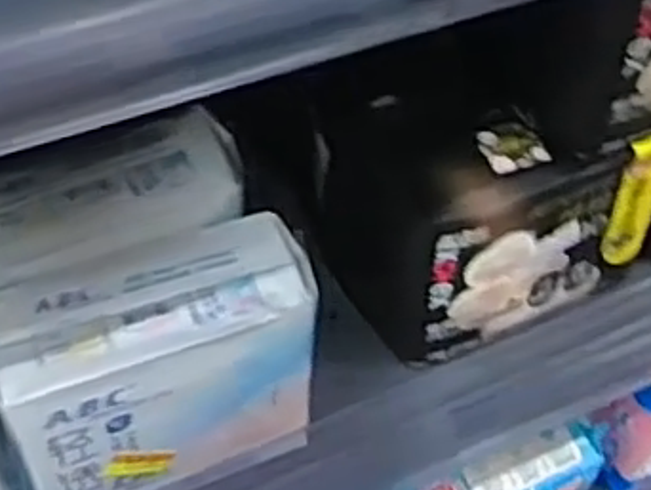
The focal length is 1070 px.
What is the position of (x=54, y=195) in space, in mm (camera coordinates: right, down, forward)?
(-87, -16, 349)

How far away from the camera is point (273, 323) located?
33.1 centimetres

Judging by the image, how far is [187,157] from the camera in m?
0.365

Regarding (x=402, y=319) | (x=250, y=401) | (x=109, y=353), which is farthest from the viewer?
(x=402, y=319)

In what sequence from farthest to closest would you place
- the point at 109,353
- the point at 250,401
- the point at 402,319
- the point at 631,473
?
the point at 631,473 → the point at 402,319 → the point at 250,401 → the point at 109,353

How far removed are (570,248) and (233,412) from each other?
0.451ft

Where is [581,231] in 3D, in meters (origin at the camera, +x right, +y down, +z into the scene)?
(0.093, -0.005, 0.388)

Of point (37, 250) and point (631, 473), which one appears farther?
point (631, 473)

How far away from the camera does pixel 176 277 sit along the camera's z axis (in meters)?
0.336

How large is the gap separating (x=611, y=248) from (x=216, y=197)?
6.11 inches

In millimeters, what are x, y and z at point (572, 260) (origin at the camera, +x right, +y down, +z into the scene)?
(93, 6, 400)

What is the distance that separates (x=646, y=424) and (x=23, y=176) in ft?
1.245

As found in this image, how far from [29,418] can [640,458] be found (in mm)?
401

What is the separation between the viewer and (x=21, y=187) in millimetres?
352

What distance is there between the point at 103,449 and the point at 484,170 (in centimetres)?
15.1

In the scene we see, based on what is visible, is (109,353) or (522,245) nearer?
(109,353)

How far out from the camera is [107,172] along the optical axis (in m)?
0.358

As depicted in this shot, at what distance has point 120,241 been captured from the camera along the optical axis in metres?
0.343

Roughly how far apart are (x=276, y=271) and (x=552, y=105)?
11.4 cm

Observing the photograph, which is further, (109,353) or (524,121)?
(524,121)

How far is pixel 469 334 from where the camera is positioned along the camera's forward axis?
41.0cm

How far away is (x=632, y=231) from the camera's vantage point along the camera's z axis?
407 millimetres

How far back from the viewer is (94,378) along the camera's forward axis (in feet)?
1.038
